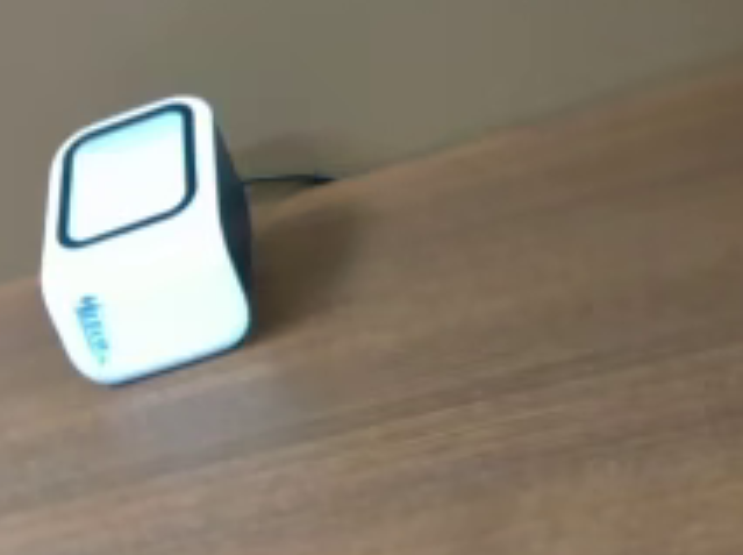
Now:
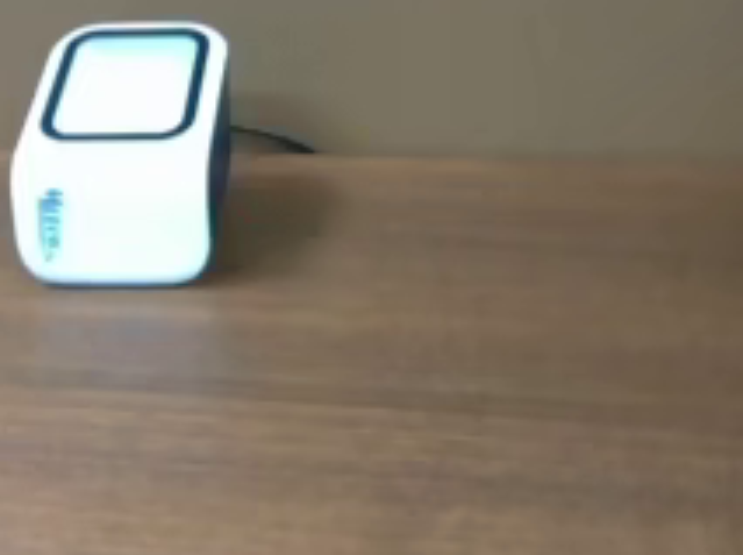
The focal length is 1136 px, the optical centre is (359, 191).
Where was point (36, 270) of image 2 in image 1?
[95, 376]
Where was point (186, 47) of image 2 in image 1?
[173, 121]
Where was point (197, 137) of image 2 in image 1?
[204, 204]
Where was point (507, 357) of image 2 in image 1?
[556, 322]
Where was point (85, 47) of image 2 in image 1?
[80, 152]
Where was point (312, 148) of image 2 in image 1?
[329, 177]
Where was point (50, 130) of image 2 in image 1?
[68, 241]
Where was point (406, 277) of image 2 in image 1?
[443, 273]
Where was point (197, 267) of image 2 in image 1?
[242, 326]
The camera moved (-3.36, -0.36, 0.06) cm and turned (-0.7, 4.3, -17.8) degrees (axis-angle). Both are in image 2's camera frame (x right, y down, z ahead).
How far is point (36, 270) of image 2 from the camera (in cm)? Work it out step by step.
In image 1: (95, 376)
Lens distortion: small
Corrected for the turn = (95, 376) rotated by (0.7, -4.3, 17.8) degrees = (-38, 261)
Shift in x = -38 - 36 = -74 px
Pixels from centre = -38 - 359 = -397 px
Depth = (focal length * move right - pixels from centre * move ahead) / shift = (1136 * (-3.36) - (-397) * 0.06) / (-74) = (-3816.96 - (-23.82)) / (-74) = -3793.14 / (-74) = 51.3 cm
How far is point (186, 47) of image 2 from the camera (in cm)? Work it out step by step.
In image 1: (173, 121)
Lens distortion: small
Corrected for the turn = (173, 121) rotated by (0.7, -4.3, 17.8) degrees = (118, 39)
Shift in x = 118 - 186 = -68 px
Pixels from centre = 118 - 359 = -241 px
Depth = (focal length * move right - pixels from centre * move ahead) / shift = (1136 * (-3.36) - (-241) * 0.06) / (-68) = (-3816.96 - (-14.46)) / (-68) = -3802.5 / (-68) = 55.9 cm
